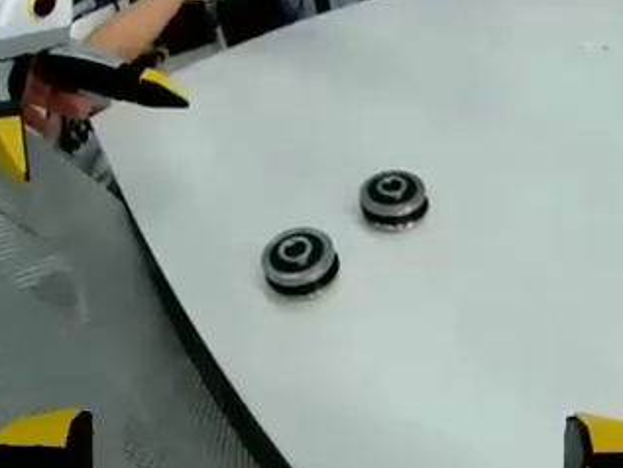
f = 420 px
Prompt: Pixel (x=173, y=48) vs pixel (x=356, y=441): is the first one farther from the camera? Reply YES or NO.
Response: YES

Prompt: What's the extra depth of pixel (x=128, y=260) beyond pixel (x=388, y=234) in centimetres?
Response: 4.4

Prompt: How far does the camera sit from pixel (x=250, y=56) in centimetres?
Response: 58.3

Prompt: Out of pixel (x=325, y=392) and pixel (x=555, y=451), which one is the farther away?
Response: pixel (x=325, y=392)

